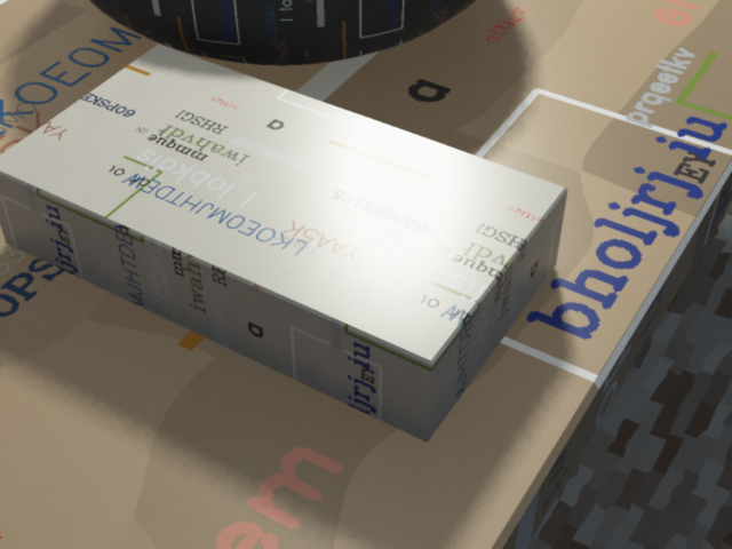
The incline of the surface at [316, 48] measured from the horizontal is 59 deg.
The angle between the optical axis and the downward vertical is 47 deg.
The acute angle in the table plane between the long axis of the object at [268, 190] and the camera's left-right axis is 32 deg.
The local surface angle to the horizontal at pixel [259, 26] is 81 deg.
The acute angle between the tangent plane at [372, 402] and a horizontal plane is 90 deg.
